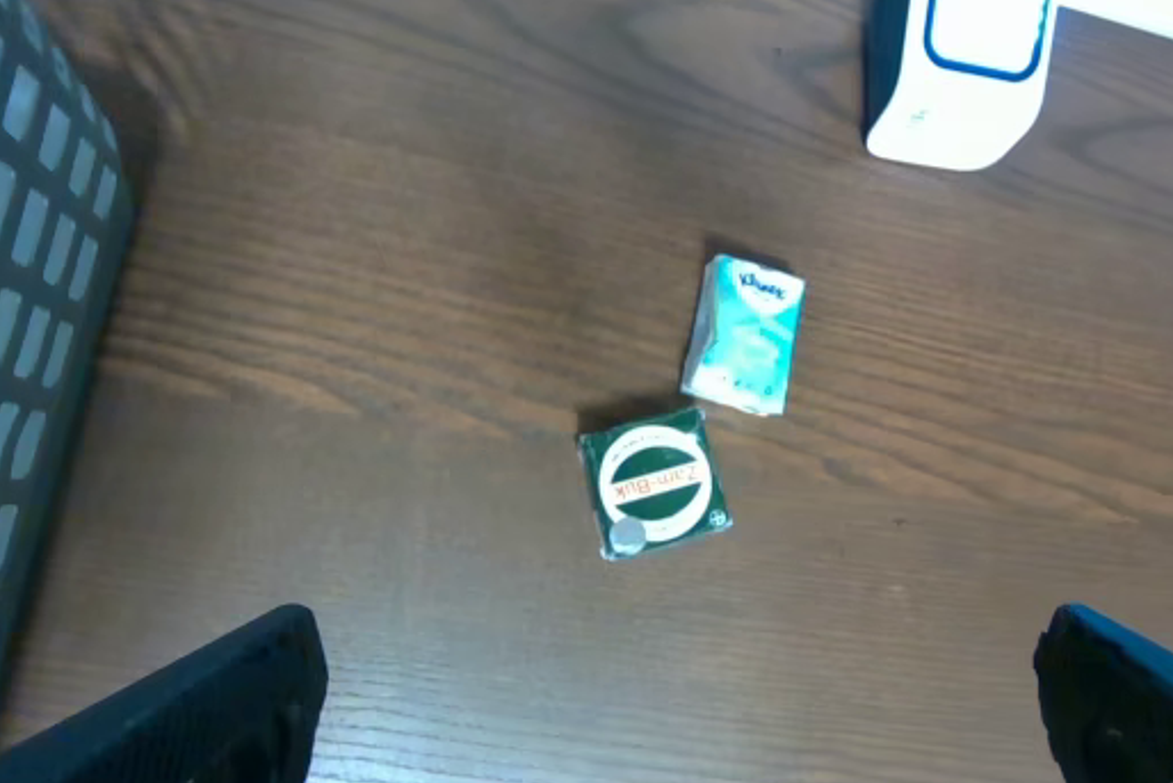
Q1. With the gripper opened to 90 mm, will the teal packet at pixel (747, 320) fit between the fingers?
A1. yes

